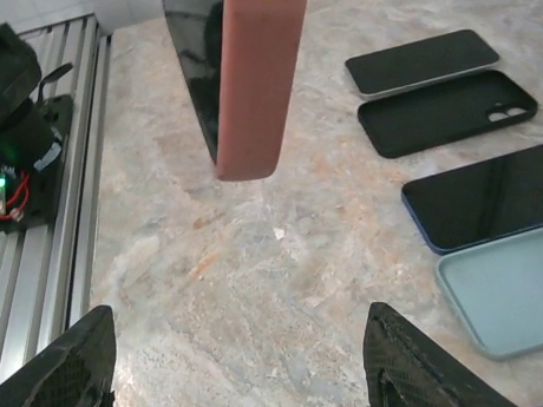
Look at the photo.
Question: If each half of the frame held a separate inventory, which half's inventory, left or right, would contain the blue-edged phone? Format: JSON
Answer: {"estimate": "right"}

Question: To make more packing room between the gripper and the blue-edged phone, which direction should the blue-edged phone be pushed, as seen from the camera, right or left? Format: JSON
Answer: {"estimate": "right"}

